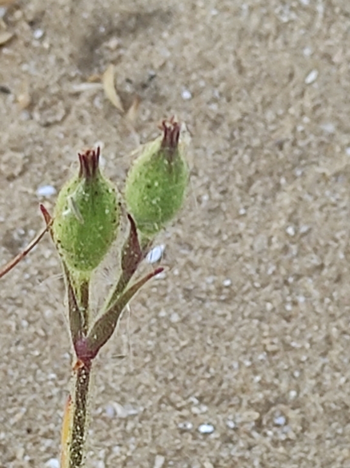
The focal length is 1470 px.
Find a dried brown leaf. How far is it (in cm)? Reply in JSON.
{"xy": [111, 88], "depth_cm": 22.6}
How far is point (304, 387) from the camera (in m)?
0.200
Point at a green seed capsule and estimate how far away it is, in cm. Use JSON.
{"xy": [86, 216], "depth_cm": 13.4}
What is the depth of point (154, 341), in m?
0.202
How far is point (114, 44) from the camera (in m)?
0.231
